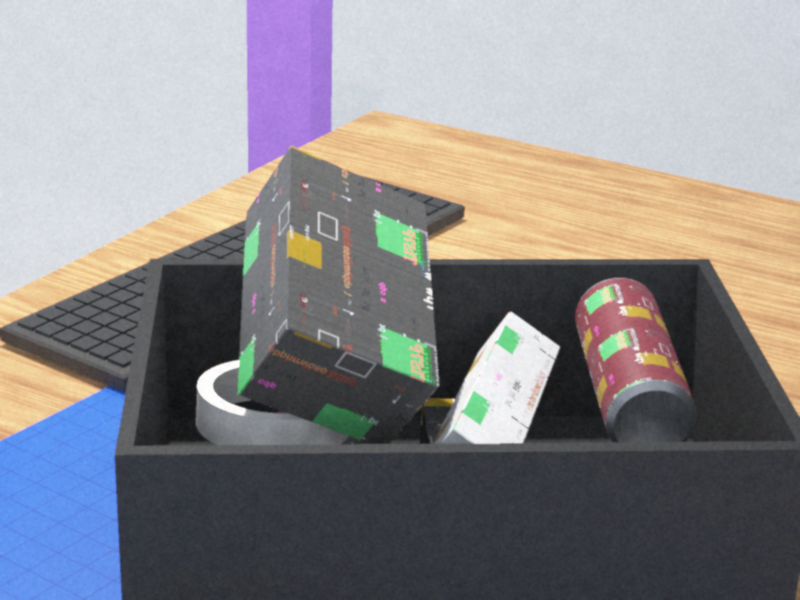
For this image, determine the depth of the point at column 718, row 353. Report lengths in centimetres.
108.7 cm

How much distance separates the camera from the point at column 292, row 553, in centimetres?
92.0 cm

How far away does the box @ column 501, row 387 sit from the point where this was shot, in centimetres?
101.5 cm

